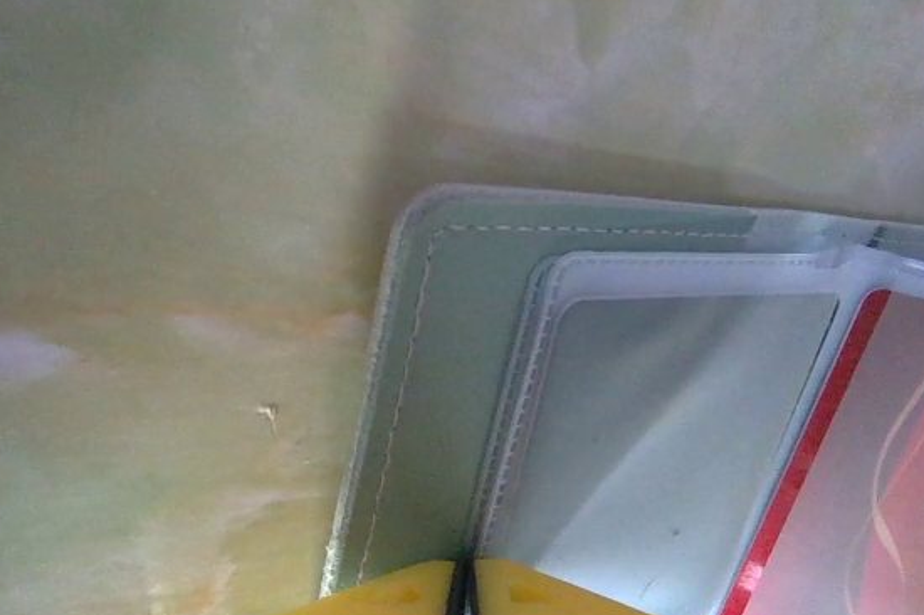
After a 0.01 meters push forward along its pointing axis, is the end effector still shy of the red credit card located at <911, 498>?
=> Yes
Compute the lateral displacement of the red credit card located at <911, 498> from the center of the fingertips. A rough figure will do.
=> Right: 8 centimeters
